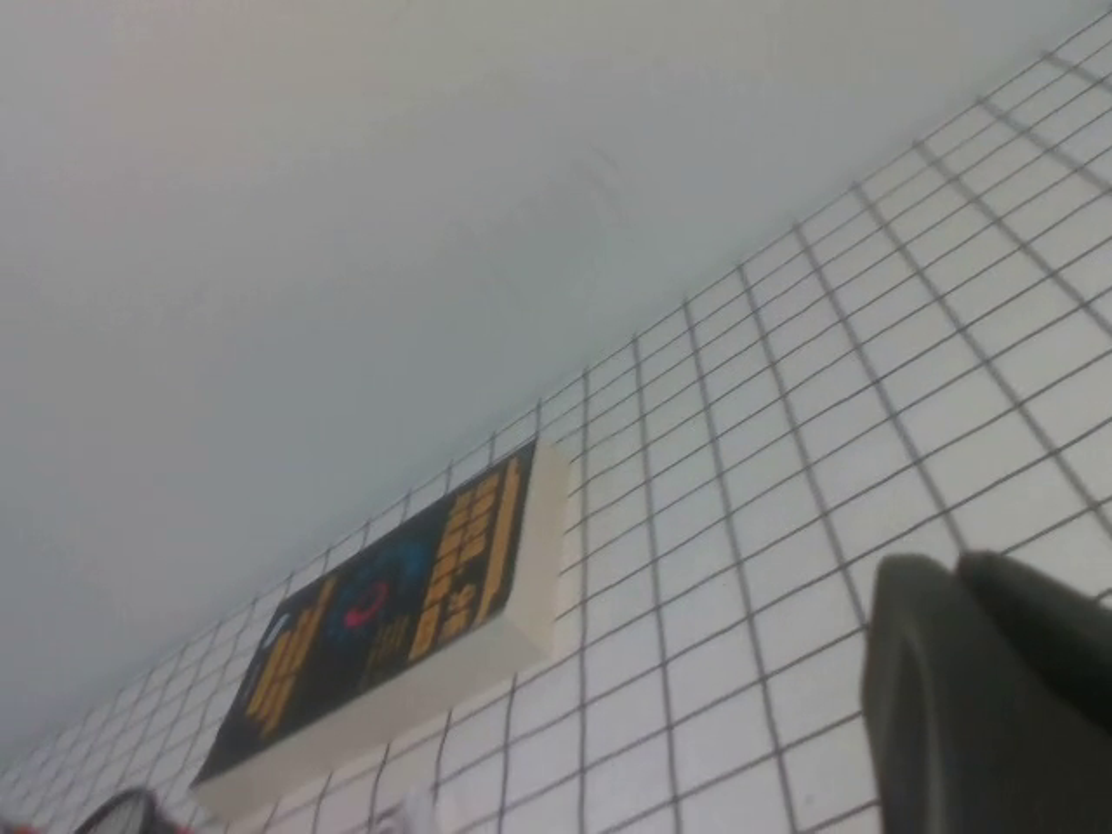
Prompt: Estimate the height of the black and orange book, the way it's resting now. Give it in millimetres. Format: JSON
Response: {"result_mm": 31}

